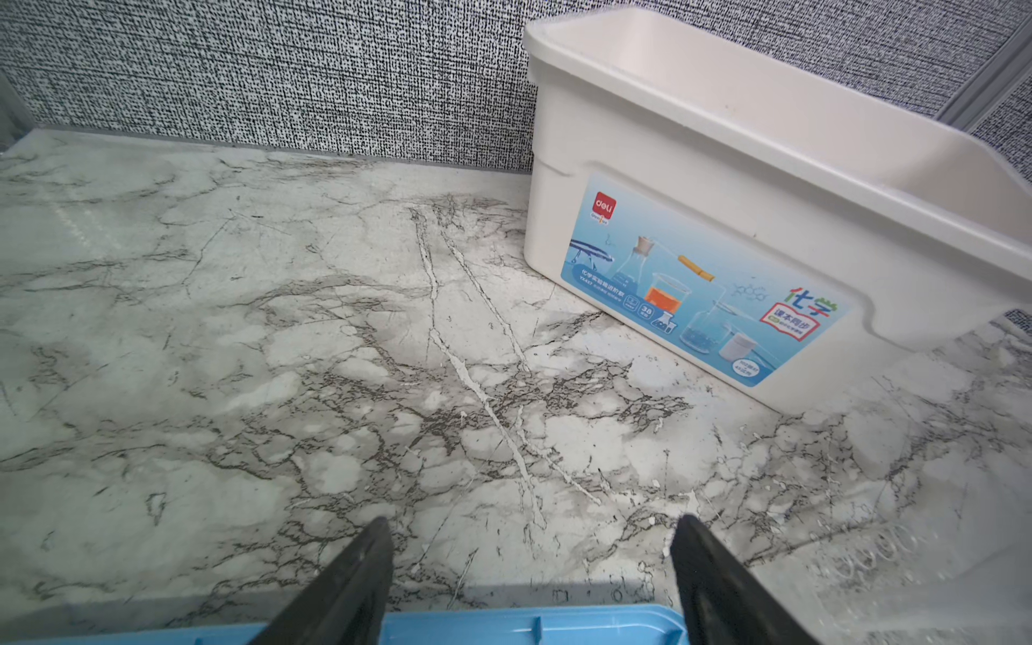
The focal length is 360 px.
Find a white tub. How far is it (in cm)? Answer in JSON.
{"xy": [797, 198], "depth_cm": 19.5}
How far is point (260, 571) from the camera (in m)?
0.176
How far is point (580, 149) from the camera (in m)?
0.245
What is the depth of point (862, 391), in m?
0.343
